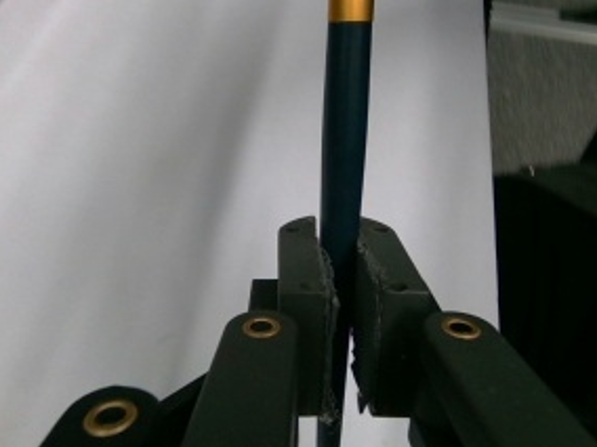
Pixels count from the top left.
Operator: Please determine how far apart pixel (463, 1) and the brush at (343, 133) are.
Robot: The Euclidean distance from pixel (463, 1) to the brush at (343, 133) measures 255 mm.
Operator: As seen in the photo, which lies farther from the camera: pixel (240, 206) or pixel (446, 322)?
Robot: Between pixel (240, 206) and pixel (446, 322), the one lying at greater depth is pixel (240, 206).
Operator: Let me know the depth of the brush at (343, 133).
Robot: The estimated depth of the brush at (343, 133) from the camera is 88 mm.
